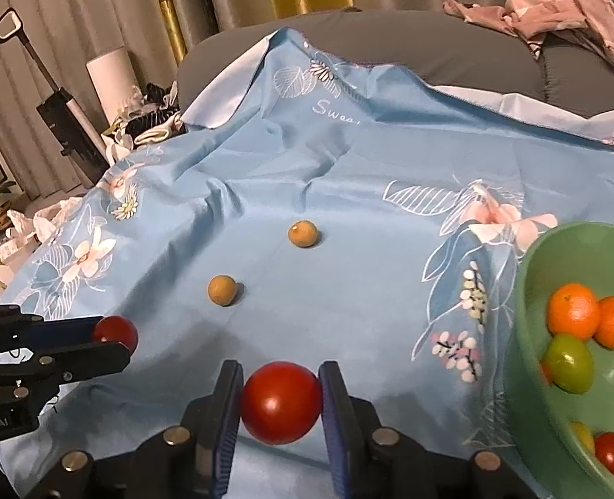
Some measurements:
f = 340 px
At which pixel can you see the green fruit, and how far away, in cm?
(569, 363), 16.5 centimetres
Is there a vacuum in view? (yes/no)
yes
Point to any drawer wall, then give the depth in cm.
not in view
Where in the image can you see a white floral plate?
white floral plate not visible
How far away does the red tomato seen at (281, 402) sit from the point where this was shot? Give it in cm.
9.9 centimetres
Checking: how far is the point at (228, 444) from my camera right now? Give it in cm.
7.8 centimetres
